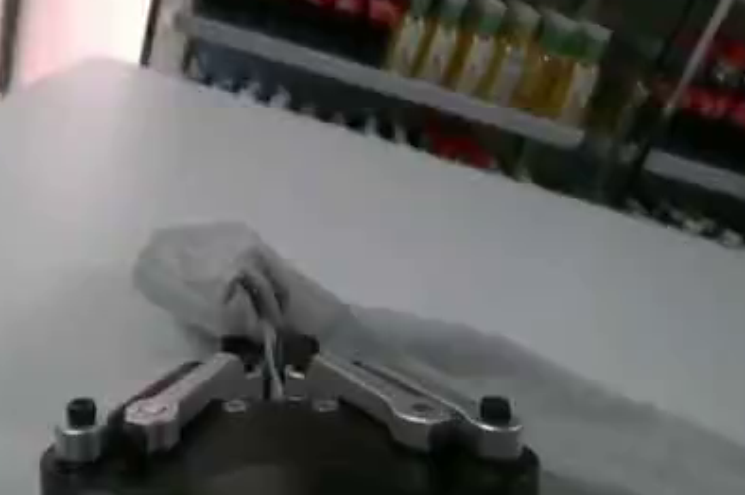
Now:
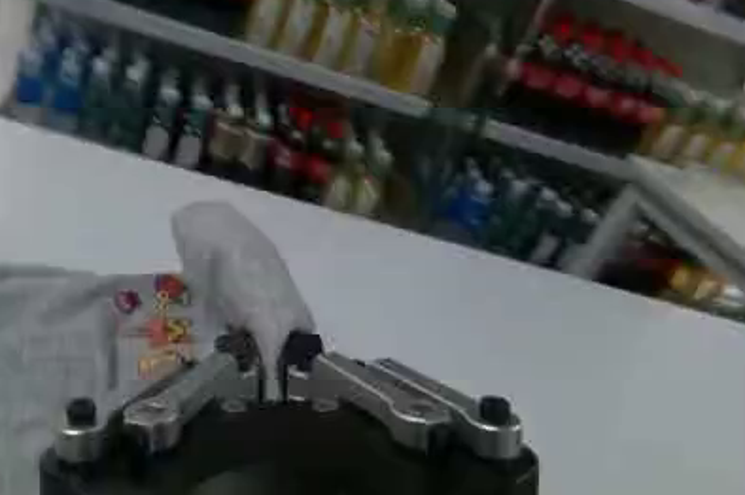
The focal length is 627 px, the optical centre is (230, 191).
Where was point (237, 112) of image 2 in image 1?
[377, 140]
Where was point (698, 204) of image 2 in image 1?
out of view
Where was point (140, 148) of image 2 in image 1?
hidden
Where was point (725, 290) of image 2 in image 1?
out of view
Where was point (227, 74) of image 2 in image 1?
[367, 106]
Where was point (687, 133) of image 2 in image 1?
out of view
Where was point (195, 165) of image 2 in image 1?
hidden
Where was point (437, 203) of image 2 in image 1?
hidden
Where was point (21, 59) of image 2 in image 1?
hidden
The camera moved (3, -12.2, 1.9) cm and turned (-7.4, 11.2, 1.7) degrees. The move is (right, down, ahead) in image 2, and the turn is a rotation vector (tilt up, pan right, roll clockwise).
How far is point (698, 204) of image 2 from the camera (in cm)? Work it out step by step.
In image 1: out of view, so can't triangulate
Estimated depth: about 112.5 cm
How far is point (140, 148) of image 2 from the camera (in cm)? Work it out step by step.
In image 1: hidden, so can't triangulate
Estimated depth: about 141.7 cm
